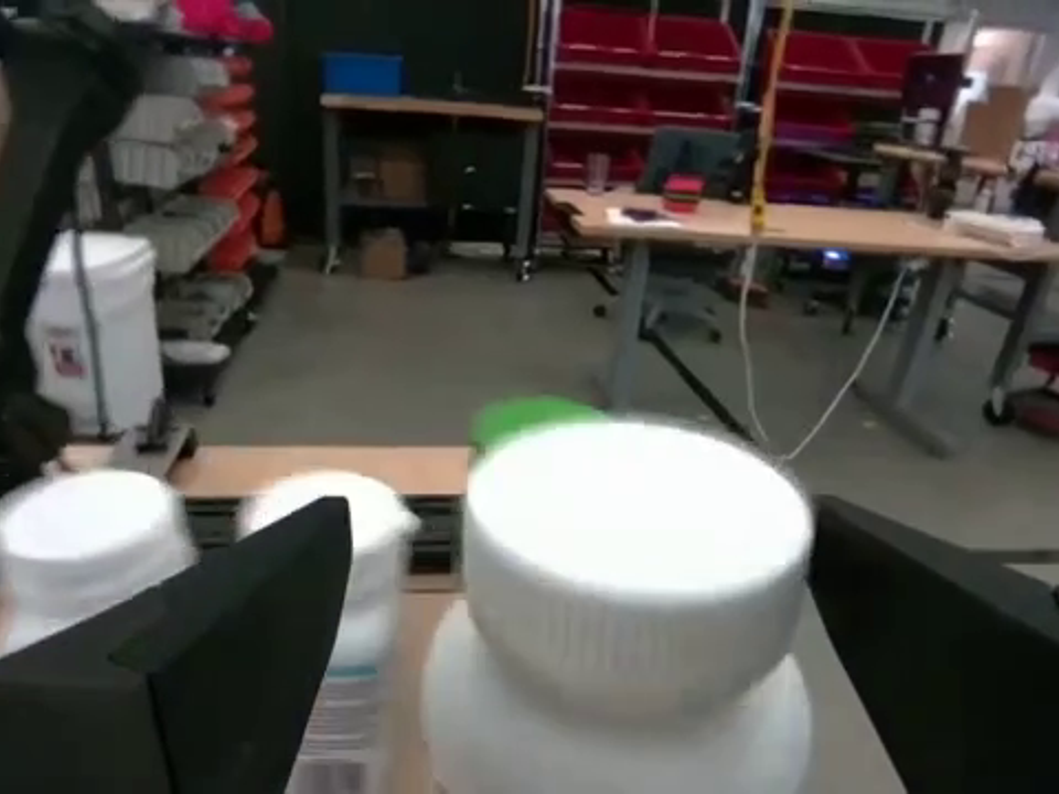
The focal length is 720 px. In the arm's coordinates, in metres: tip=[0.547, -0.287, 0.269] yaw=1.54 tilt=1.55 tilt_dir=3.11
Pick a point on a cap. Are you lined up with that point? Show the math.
Cap: pixel (638, 528)
Where the gripper would land if lowered vertically: (575, 522)
Error right in the image ≈ 0.005 m
Error up in the image ≈ -0.020 m
Image right, in the arm's axes = (cos(yaw), sin(yaw)) = (cos(1.54), sin(1.54)) = (0.031, 1.000)
Image up, in the arm's axes = (-sin(yaw), cos(yaw)) = (-1.000, 0.031)
Move = error right × image right + error up × image up = 0.005 × (0.031, 1.000) + (-0.020) × (-1.000, 0.031) = (0.020, 0.004) m
Target = tip + move = (0.547, -0.287) + (0.020, 0.004) = (0.567, -0.283) m
Length of the move = √(0.020² + 0.004²) = 0.02040 m
Lined up (within 0.02 m)? 0.02040 ≥ 0.02, so no
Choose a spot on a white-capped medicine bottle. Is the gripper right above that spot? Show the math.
White-capped medicine bottle: pixel (614, 676)
Where the gripper would land if lowered vertically: (575, 522)
Error right in the image ≈ 0.002 m
Error up in the image ≈ -0.032 m
Image right, in the arm's axes = (cos(yaw), sin(yaw)) = (cos(1.54), sin(1.54)) = (0.031, 1.000)
Image up, in the arm's axes = (-sin(yaw), cos(yaw)) = (-1.000, 0.031)
Move = error right × image right + error up × image up = 0.002 × (0.031, 1.000) + (-0.032) × (-1.000, 0.031) = (0.032, 0.001) m
Target = tip + move = (0.547, -0.287) + (0.032, 0.001) = (0.579, -0.286) m
Length of the move = √(0.032² + 0.001²) = 0.032 m
Lined up (within 0.02 m)? 0.032 ≥ 0.02, so no
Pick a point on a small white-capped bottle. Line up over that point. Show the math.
Small white-capped bottle: pixel (84, 537)
Where the gripper would land if lowered vertically: (575, 522)
Error right in the image ≈ -0.107 m
Error up in the image ≈ 0.048 m (measured in the arm's xy plane; from this camera angle, the point appears below the landing spot)
Image right, in the arm's axes = (cos(yaw), sin(yaw)) = (cos(1.54), sin(1.54)) = (0.031, 1.000)
Image up, in the arm's axes = (-sin(yaw), cos(yaw)) = (-1.000, 0.031)
Move = error right × image right + error up × image up = -0.107 × (0.031, 1.000) + 0.048 × (-1.000, 0.031) = (-0.051, -0.106) m
Target = tip + move = (0.547, -0.287) + (-0.051, -0.106) = (0.496, -0.393) m
Length of the move = √((-0.051)² + (-0.106)²) = 0.118 m
Lined up before the move (within 0.02 m)? 0.118 ≥ 0.02, so no
